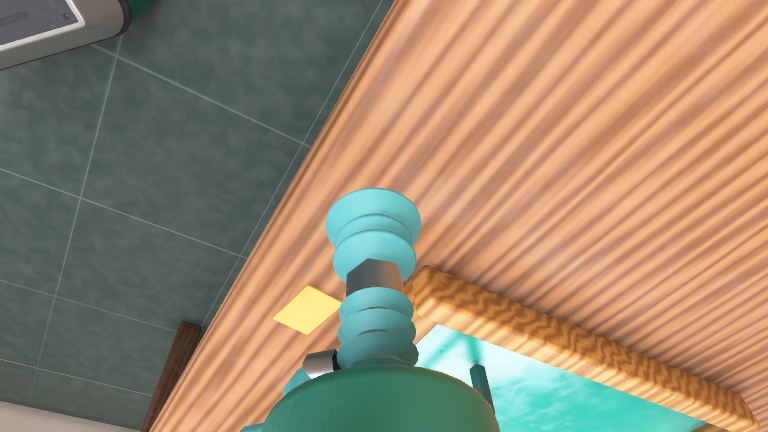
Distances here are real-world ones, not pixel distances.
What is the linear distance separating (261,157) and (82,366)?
1195mm

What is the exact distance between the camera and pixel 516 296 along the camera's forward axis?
530 mm

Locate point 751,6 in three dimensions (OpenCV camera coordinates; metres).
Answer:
(0.264, -0.150, 0.343)

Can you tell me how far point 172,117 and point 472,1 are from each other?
101.0 centimetres

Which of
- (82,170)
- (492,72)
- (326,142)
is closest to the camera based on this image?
(492,72)

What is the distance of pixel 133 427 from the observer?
2.058 metres

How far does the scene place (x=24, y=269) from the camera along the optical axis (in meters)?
1.454

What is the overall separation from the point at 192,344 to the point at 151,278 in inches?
10.30

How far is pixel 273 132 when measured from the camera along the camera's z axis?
3.919 ft

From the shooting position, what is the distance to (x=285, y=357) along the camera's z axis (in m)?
0.585

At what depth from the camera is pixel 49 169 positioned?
1.237m

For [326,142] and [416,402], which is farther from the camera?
[326,142]

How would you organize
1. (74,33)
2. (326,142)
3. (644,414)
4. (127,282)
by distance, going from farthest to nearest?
(127,282)
(74,33)
(644,414)
(326,142)

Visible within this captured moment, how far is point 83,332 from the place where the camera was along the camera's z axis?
165.0 cm

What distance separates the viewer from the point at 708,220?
0.470 meters

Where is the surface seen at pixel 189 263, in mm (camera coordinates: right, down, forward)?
(-596, 146, 1465)

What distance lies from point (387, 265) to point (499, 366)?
0.507 metres

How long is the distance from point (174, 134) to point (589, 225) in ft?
3.416

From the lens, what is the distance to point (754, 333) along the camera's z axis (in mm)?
590

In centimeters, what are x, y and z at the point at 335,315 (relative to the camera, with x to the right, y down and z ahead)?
(-5.5, 11.2, 53.9)

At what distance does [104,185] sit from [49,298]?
547 mm

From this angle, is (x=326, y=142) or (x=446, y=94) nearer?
(x=446, y=94)

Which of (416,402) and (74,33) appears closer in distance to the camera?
(416,402)
